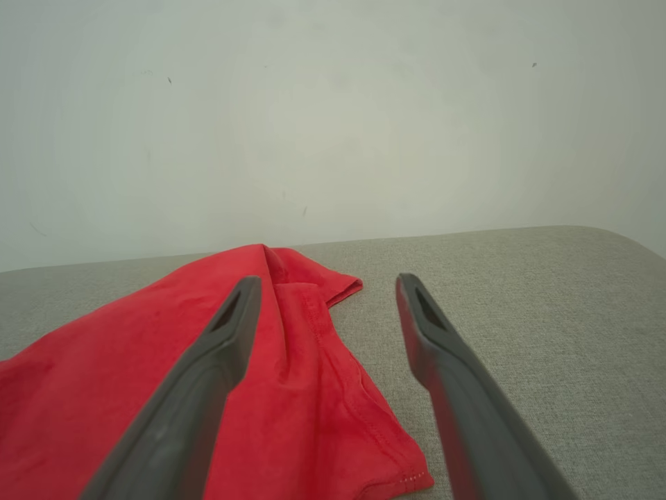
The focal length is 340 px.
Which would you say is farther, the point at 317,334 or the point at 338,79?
the point at 338,79

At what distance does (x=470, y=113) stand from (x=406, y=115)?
98mm

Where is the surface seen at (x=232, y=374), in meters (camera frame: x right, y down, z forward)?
(-0.024, 0.030, 0.083)

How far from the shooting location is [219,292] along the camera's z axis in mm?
275

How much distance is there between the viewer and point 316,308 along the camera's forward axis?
0.285 meters

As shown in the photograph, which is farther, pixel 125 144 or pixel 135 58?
pixel 125 144

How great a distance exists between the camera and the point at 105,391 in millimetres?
223

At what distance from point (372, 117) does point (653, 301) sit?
415mm

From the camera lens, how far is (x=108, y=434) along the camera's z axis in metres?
0.206

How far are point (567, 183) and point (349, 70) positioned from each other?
395 mm

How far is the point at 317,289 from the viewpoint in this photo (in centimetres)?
30.1

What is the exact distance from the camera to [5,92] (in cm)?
56.8

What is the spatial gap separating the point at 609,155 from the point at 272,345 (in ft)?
1.949

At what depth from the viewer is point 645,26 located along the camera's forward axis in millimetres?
433

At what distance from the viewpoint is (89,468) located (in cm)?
19.6

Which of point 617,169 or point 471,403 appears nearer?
point 471,403

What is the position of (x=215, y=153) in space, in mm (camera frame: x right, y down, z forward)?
(-199, -164, 578)

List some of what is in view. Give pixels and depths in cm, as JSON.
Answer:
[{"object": "garment", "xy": [139, 375], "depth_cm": 22.9}]
